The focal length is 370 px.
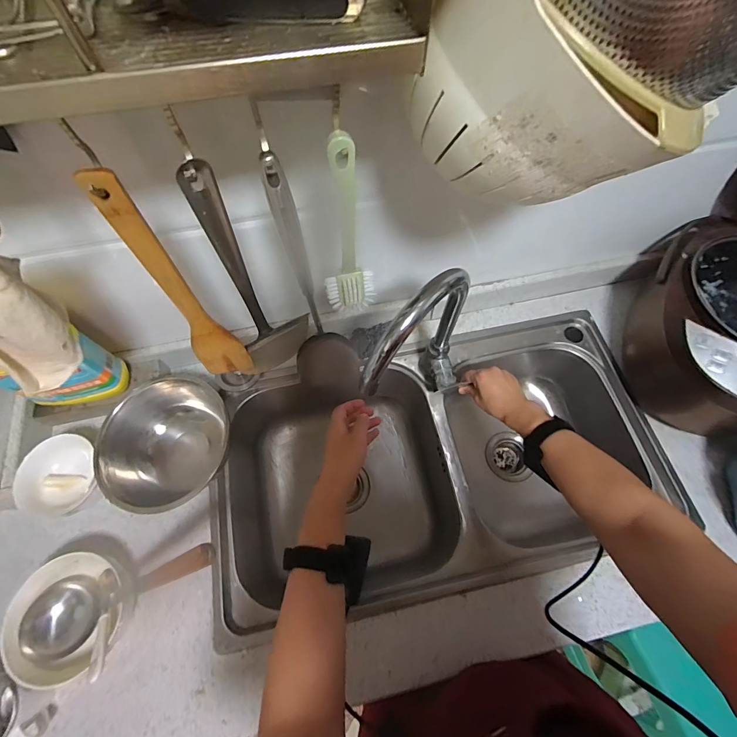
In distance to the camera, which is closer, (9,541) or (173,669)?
(173,669)

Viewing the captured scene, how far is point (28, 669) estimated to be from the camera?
0.48 meters

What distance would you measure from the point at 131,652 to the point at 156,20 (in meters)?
0.71

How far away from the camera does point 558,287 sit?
74.4cm

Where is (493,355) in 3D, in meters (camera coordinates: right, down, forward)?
(0.247, -0.025, 0.737)

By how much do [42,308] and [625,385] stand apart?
84.5 cm

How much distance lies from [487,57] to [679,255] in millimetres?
616

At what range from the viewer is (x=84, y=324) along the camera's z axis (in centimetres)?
56.1

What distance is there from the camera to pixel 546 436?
0.48 metres

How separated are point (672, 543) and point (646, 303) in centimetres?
47.3

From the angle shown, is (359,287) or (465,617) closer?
(359,287)

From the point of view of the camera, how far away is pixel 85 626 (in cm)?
52.8

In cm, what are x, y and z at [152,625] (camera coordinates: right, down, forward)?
(-31.4, 37.4, 54.4)

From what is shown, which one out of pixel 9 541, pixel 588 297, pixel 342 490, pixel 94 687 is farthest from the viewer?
pixel 588 297

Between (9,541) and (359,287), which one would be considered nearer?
(359,287)

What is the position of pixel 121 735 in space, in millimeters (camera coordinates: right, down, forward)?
(-326, 484, 493)

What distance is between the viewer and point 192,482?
64.2cm

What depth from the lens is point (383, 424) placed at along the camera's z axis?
2.806 feet

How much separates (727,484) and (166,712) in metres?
0.90

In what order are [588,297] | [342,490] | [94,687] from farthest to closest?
[588,297] → [94,687] → [342,490]

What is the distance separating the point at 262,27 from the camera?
0.23 metres

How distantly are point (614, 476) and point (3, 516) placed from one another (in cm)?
88.1

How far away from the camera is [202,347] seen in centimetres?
45.8
